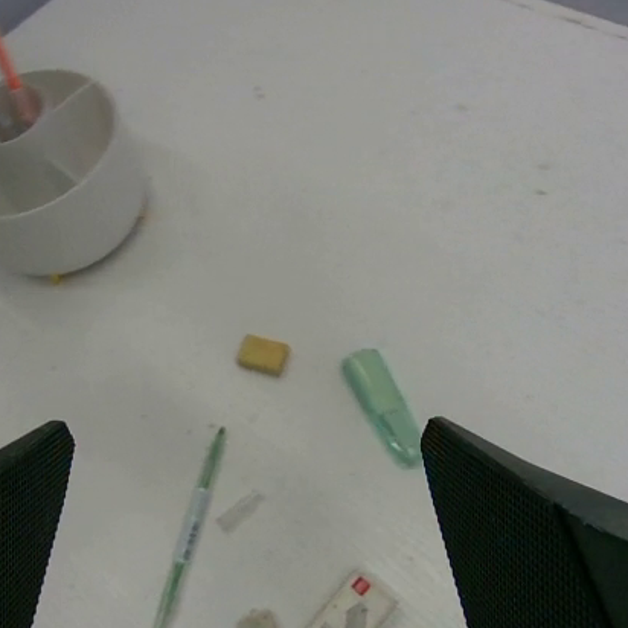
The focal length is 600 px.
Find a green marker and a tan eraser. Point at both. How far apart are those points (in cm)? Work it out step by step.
Green marker: pixel (383, 404), depth ≈ 39.4 cm
Tan eraser: pixel (261, 352), depth ≈ 42.4 cm
Offset in the image plane ≈ 8.7 cm
Depth offset = 42.4 - 39.4 = 3.0 cm
Total distance = sqrt(offset in the image plane^2 + depth offset^2) = sqrt(8.7^2 + 3.0^2) = 9.2 cm
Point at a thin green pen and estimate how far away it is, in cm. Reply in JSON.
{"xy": [189, 532], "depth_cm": 38.7}
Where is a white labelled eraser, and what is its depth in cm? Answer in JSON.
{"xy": [346, 624], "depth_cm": 33.6}
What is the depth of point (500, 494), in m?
0.103
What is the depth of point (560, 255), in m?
0.439
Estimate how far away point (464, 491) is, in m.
0.121
